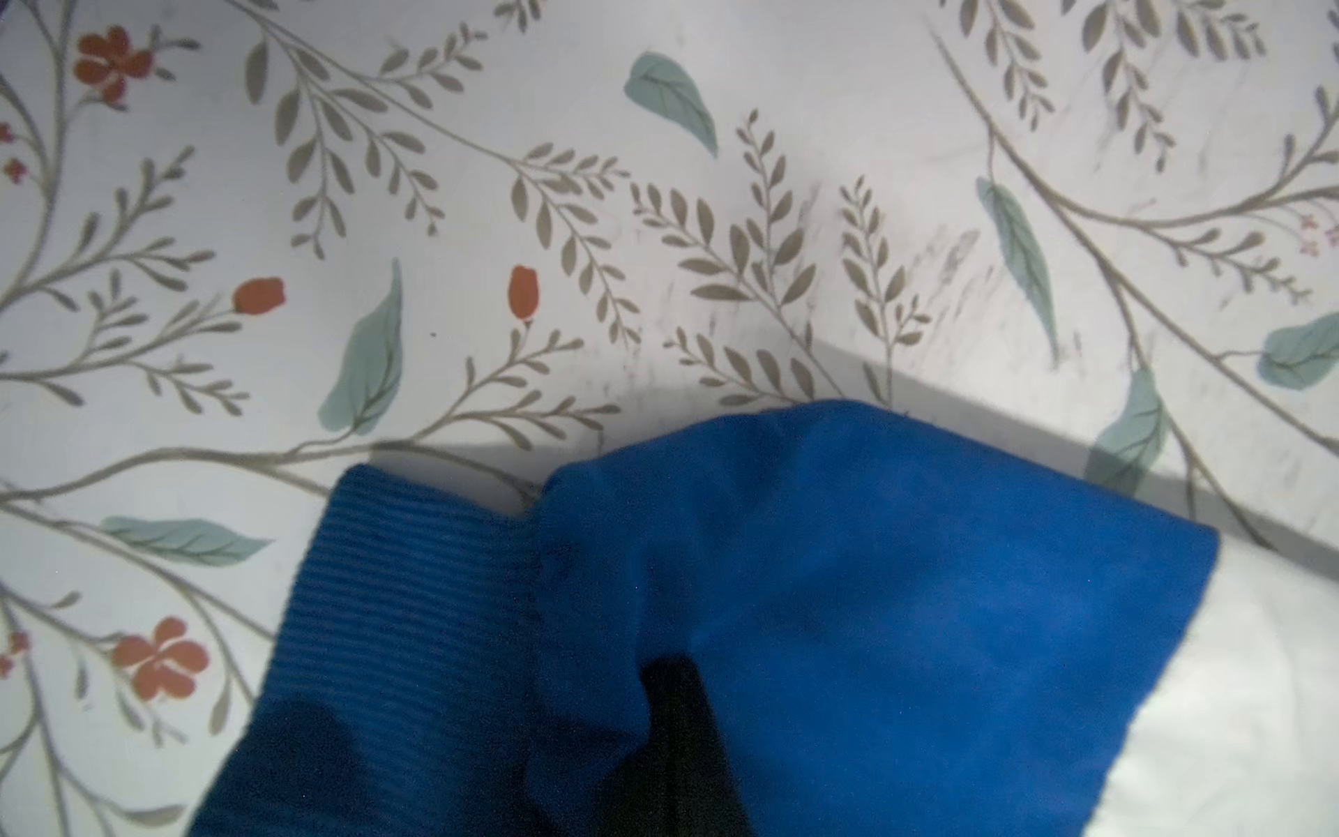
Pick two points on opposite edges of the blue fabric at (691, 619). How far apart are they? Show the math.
Actual size ≈ 18.8 cm
Edges: (285, 619), (1188, 619)
Apparent size = 1188 − 285 = 903 px
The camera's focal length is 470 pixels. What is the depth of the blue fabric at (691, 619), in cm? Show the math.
Depth = focal length × actual size ÷ apparent size = 470 × 18.8 ÷ 903 = 9.8 cm
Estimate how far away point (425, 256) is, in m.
0.094
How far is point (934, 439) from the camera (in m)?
0.099
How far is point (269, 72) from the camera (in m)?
0.091
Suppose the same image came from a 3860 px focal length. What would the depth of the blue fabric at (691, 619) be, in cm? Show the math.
Depth = focal length × actual size ÷ apparent size = 3860 × 18.8 ÷ 903 = 80.4 cm
